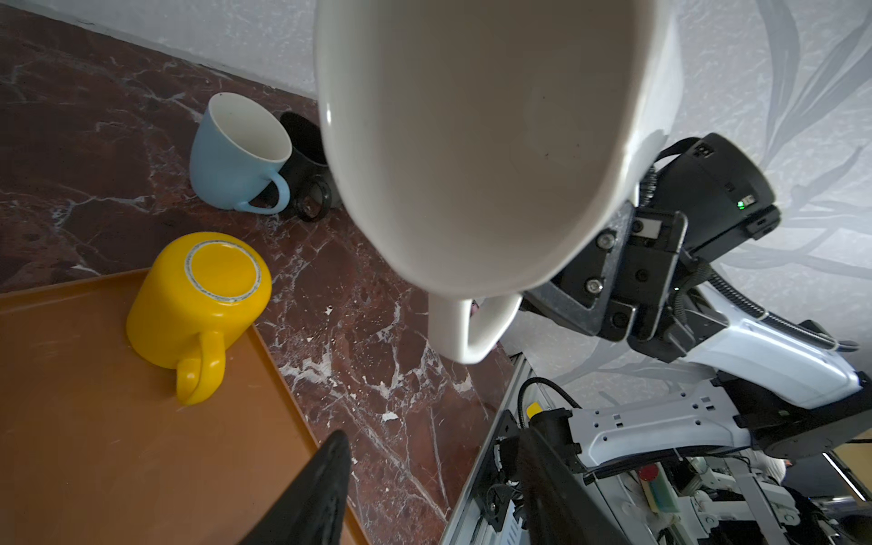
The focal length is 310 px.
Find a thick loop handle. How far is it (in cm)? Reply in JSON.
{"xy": [470, 345], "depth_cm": 10.1}
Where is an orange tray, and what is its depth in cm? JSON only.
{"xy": [122, 466], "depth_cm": 22.1}
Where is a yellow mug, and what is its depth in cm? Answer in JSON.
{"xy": [207, 286], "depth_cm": 22.6}
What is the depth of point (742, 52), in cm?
52.6
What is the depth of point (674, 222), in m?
0.156
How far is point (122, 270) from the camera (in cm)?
27.6
